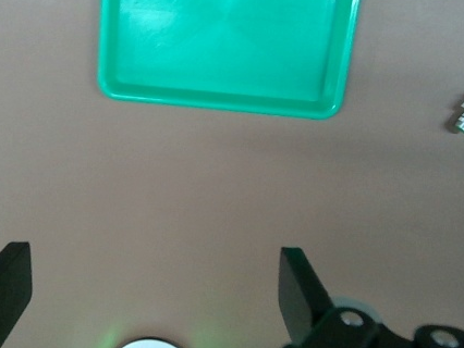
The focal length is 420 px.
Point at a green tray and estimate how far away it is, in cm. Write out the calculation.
Location: (230, 10)
Edge pixels: (101, 1), (355, 23)
Size in the image = sqrt((355 - 101)**2 + (23 - 1)**2) = 255 px
Actual size ~ 33.7 cm
Depth = focal length * actual size / size in the image = 420 * 33.7 / 255 = 55.5 cm
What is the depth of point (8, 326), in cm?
13.1
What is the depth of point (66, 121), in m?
0.63
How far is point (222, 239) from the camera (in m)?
0.66
